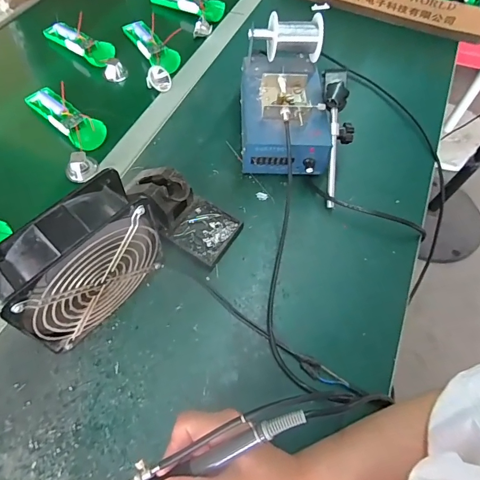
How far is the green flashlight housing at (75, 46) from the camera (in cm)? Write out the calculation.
Opposite edges: (47, 27), (111, 59)
True size ≈ 13.0 cm
Size in pixels = √((111 − 47)² + (59 − 27)²) = 72 px
Focal length ≈ 380 px
Distance from the camera = focal length × true size ÷ size in pixels = 380 × 13.0 ÷ 72 = 68.6 cm
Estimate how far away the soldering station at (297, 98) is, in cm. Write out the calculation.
Opposite edges: (272, 12), (331, 208)
True size ≈ 28.8 cm
Size in pixels = √((331 − 272)² + (208 − 12)²) = 205 px
Distance from the camera = focal length × true size ÷ size in pixels = 380 × 28.8 ÷ 205 = 53.4 cm
